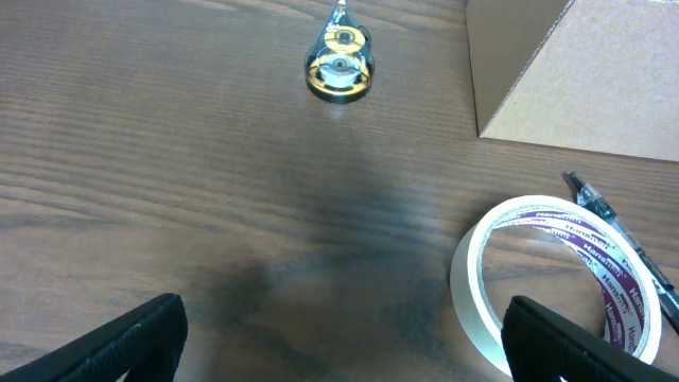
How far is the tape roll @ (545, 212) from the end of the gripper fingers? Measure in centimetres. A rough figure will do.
14cm
